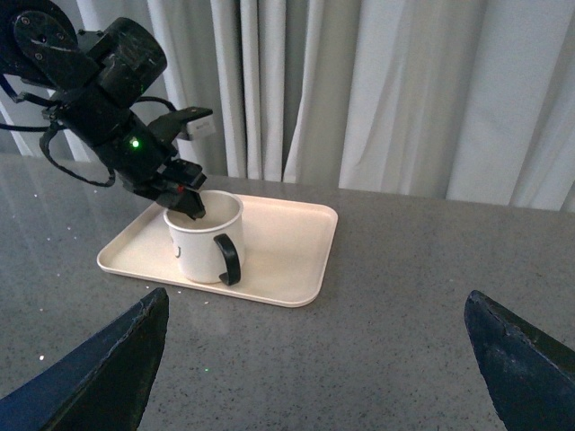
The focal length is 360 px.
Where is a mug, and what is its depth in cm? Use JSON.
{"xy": [208, 242], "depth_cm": 40.4}
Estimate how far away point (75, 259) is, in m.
0.501
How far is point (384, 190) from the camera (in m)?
0.644
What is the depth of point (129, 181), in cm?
38.0
